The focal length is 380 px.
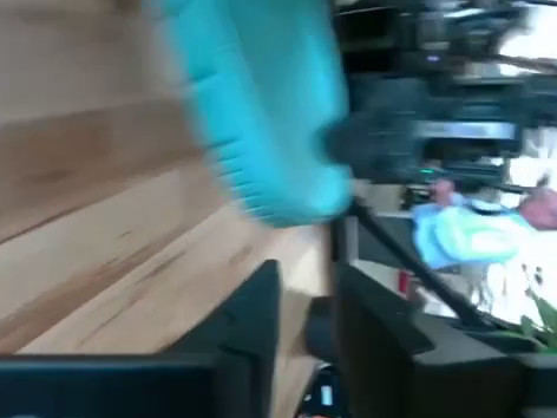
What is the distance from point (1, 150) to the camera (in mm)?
146

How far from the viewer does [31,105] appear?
0.157 metres

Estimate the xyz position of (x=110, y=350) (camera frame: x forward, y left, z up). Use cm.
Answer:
(20.1, 8.9, -7.5)

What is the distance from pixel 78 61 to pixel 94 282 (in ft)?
0.349

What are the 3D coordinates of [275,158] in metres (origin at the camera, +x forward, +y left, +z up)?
(0.157, 0.001, 0.020)

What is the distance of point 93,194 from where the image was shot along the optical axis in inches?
7.41

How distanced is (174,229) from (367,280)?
7.14 inches

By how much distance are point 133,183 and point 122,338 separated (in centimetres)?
8.5

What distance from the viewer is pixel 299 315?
487mm

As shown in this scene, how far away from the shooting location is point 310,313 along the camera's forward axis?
512 mm

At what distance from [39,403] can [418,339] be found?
0.175 feet

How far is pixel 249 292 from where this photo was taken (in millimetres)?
82

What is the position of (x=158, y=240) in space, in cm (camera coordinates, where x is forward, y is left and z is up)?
(23.5, 7.4, -1.9)

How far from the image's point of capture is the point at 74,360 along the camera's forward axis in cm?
3.5

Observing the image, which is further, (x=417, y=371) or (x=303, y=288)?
(x=303, y=288)

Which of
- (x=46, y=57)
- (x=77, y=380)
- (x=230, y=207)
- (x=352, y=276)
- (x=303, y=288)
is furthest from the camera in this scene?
(x=303, y=288)

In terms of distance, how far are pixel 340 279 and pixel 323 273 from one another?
502 mm

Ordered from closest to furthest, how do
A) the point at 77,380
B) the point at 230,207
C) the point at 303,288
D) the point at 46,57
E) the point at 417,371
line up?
the point at 77,380
the point at 417,371
the point at 46,57
the point at 230,207
the point at 303,288

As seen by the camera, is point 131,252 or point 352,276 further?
point 131,252

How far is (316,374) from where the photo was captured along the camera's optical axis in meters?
0.563

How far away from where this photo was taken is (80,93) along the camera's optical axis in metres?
0.179

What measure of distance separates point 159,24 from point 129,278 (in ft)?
0.494

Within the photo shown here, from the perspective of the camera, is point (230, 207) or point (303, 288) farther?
point (303, 288)
